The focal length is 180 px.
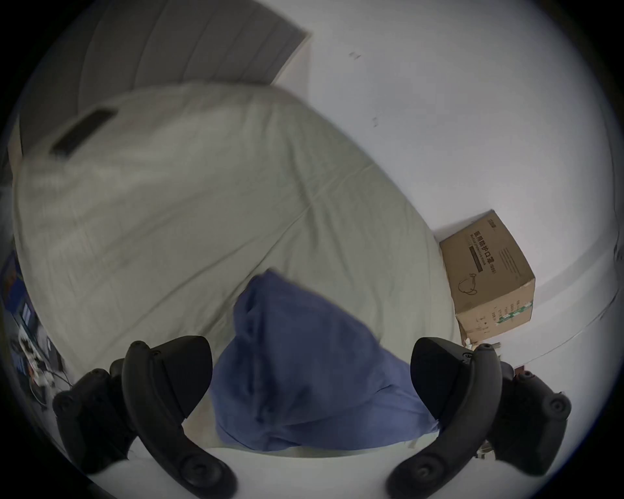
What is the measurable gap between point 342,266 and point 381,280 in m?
0.120

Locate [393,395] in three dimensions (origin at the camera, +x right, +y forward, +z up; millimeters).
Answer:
(142, 239, -257)

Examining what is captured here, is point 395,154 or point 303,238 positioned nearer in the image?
point 303,238

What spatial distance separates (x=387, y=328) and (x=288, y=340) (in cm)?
21.9

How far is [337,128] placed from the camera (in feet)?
2.759

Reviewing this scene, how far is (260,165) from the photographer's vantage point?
30.9cm

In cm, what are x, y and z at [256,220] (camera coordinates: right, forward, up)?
(-7.8, 24.9, 4.3)

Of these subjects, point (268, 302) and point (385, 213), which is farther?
point (385, 213)

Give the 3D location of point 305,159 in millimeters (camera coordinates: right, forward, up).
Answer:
(-18, 424, 226)

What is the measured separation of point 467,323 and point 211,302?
120.0 centimetres

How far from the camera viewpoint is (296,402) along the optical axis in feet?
0.512

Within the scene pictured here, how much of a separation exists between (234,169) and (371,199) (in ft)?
1.445

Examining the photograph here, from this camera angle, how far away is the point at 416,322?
0.404 metres

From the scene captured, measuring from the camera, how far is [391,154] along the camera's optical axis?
2.949 ft

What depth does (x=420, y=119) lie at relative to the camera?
27.73 inches

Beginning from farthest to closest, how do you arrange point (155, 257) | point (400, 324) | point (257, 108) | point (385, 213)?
point (385, 213)
point (257, 108)
point (400, 324)
point (155, 257)

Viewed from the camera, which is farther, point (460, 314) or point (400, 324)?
point (460, 314)

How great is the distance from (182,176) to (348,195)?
38.5cm

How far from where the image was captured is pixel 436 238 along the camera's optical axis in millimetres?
1158

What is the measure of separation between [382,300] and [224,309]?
0.296m

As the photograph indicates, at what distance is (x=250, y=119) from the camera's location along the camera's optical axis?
37.2 centimetres

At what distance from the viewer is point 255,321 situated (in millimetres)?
180

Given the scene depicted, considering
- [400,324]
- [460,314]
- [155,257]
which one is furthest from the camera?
[460,314]
